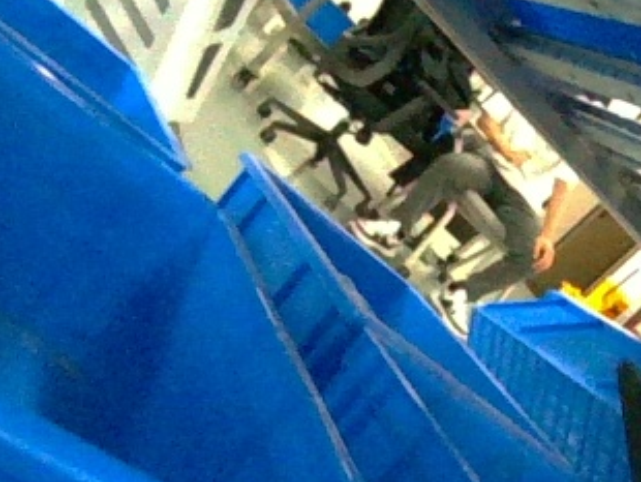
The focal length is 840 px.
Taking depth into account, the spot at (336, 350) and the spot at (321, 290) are 5 cm apart.
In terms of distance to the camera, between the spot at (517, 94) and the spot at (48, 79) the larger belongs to the spot at (517, 94).
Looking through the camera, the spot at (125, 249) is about 60 cm away.
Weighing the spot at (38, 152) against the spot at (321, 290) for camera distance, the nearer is the spot at (38, 152).
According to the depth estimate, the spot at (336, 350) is 62 cm from the camera.
